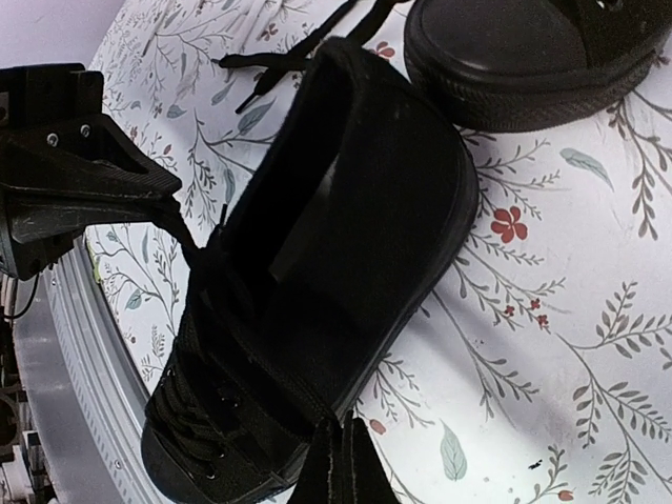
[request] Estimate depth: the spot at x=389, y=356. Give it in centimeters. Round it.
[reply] 14 centimeters.
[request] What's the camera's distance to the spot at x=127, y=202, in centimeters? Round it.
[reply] 12 centimeters.
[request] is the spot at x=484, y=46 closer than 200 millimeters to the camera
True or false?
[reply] True.
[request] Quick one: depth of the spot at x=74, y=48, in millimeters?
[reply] 454 millimeters.
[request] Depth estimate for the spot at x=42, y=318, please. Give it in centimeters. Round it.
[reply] 44 centimeters.
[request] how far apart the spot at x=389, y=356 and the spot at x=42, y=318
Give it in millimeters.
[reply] 578 millimeters.
